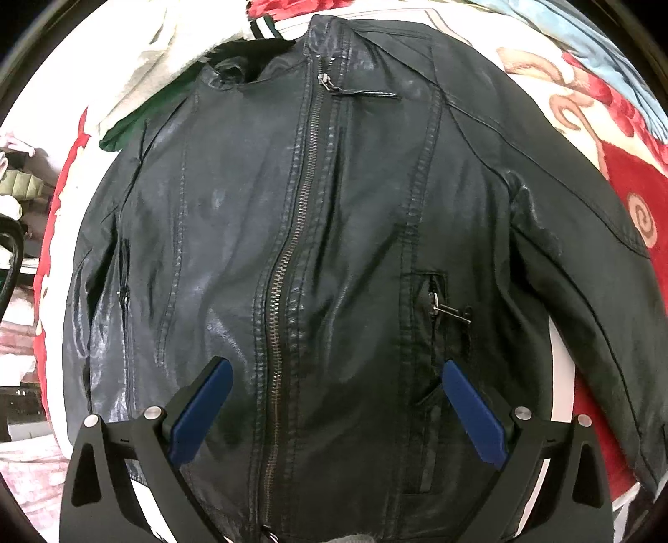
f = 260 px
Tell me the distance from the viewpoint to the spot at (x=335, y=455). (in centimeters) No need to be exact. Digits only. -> 12
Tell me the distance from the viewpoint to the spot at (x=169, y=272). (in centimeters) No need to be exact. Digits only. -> 17
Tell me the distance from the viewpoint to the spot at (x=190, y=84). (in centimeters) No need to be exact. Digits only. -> 22
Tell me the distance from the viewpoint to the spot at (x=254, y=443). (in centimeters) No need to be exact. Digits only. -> 13
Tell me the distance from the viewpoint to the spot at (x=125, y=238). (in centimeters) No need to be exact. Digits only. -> 20
